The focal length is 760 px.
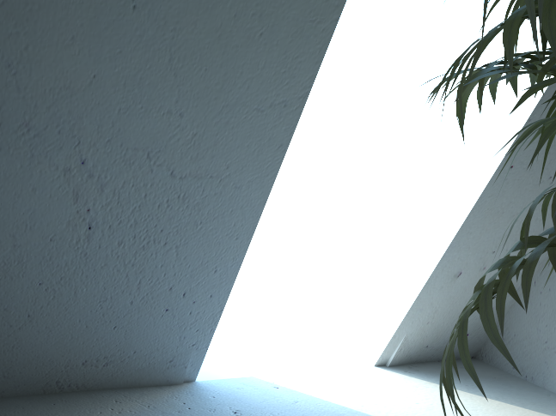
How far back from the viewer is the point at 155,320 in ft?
7.05

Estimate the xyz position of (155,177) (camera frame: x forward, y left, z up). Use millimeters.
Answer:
(1774, 287, 73)

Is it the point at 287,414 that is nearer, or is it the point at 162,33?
the point at 162,33

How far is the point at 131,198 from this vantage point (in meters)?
1.80

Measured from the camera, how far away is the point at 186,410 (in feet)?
7.15

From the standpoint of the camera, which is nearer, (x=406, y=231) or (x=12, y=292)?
(x=12, y=292)

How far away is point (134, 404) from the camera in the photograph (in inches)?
86.4

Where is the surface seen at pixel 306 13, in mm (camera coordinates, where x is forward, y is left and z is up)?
(1590, -59, 409)

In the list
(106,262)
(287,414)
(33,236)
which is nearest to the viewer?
(33,236)

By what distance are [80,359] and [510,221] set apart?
1.34m

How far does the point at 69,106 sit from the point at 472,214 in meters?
1.25

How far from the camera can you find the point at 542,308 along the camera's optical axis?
2.61 m

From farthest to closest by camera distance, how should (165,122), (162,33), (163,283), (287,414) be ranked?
(287,414), (163,283), (165,122), (162,33)

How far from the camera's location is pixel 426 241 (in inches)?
96.3

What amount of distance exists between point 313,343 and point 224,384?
0.51 m

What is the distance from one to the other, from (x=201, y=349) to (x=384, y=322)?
0.69 meters

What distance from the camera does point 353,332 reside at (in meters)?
2.84

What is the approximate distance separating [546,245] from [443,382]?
0.62ft

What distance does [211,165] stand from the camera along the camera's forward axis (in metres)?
1.81

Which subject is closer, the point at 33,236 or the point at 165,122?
the point at 165,122

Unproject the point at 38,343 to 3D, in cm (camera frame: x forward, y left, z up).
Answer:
(206, 65, -37)

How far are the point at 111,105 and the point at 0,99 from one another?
0.23m

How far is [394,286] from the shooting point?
103 inches
